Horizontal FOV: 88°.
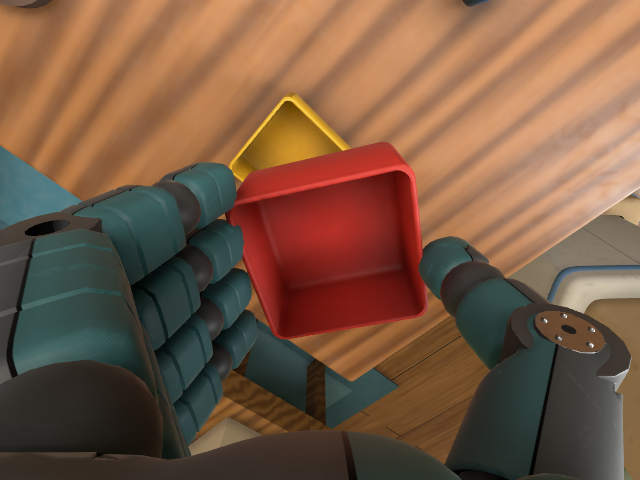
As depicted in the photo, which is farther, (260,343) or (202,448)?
(260,343)

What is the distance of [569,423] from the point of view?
0.252 feet

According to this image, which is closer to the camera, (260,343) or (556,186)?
(556,186)

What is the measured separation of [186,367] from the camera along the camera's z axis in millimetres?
133

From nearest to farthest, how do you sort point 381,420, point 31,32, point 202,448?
point 31,32, point 202,448, point 381,420

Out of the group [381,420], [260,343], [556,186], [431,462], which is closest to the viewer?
[431,462]

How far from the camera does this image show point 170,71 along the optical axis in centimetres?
31.8

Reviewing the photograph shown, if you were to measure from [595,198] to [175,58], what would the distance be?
474 mm

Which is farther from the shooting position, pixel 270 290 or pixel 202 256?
pixel 270 290

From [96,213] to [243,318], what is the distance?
104mm

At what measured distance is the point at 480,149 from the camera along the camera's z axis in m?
0.353

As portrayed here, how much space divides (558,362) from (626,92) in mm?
379

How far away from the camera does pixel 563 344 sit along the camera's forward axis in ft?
0.319

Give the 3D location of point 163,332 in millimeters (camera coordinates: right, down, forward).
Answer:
(-56, 33, 118)

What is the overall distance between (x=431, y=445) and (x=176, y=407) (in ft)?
7.132

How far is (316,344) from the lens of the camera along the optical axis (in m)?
0.489

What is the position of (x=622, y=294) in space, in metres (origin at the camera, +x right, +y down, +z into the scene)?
(0.458, 0.082, 0.501)

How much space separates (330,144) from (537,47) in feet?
0.692

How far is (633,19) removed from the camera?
298 millimetres

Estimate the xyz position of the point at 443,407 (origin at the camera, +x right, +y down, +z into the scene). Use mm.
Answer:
(641, 870, 1719)

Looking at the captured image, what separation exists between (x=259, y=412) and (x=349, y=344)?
2.399ft

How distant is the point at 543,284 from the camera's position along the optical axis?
56.0cm

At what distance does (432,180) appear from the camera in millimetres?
370
